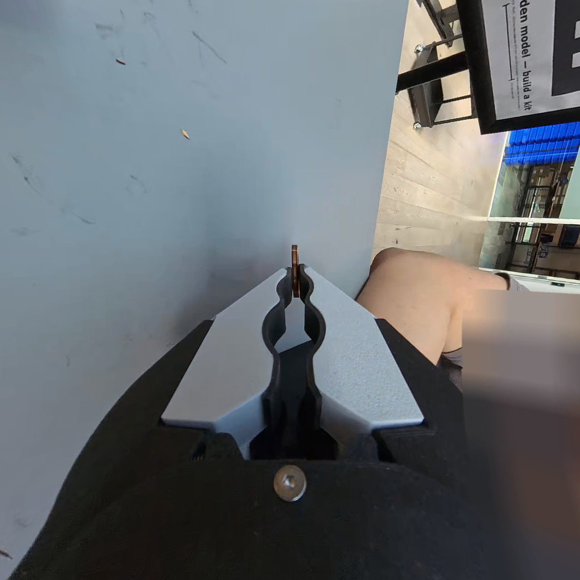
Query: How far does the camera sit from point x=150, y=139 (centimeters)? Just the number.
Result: 11.0
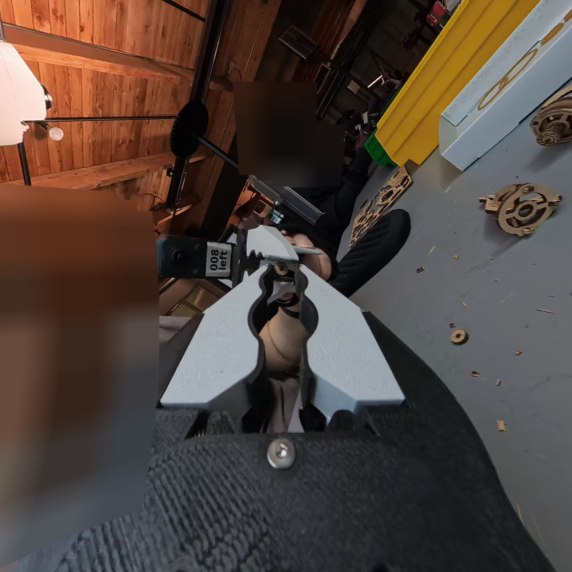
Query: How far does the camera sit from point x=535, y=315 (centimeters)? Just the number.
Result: 12.3
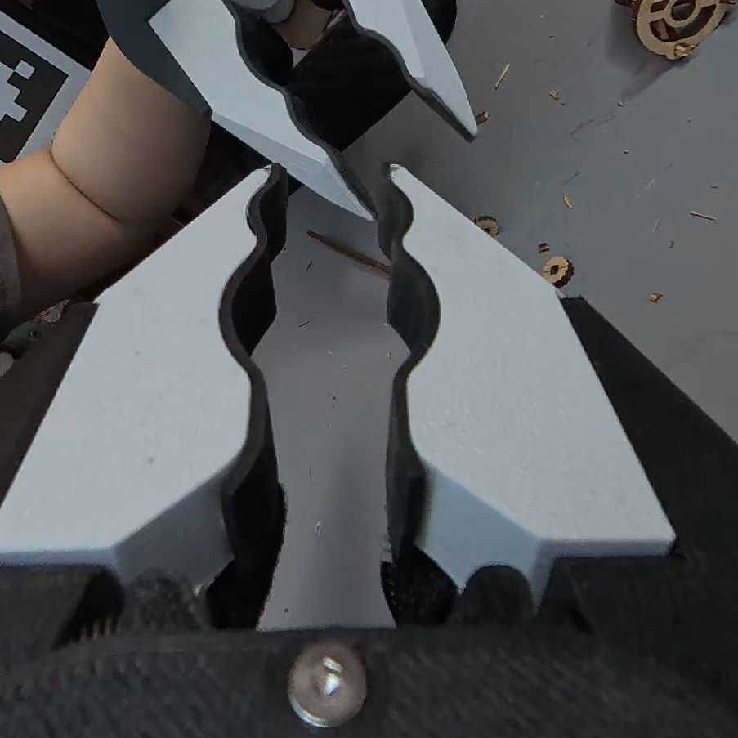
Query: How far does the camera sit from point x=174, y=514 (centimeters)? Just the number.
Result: 7.0
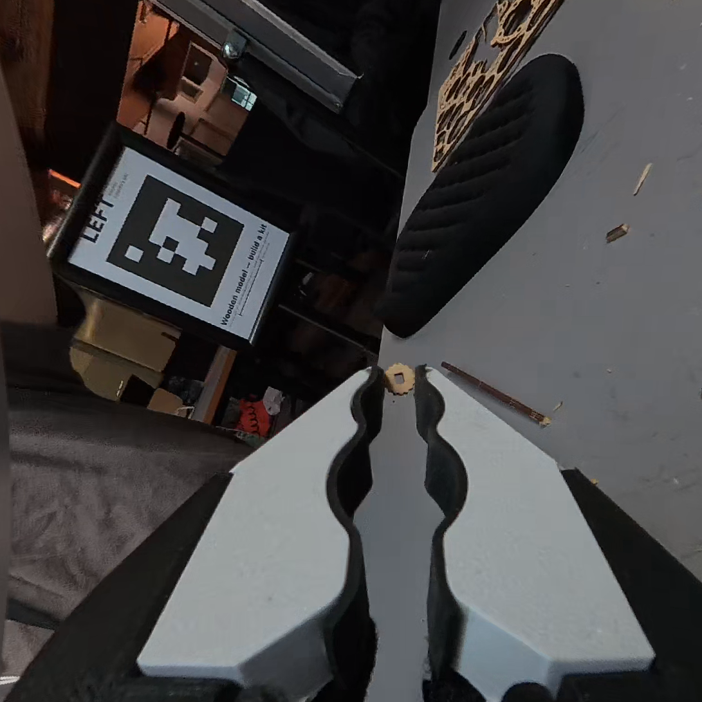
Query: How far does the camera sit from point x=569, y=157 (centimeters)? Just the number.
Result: 26.1
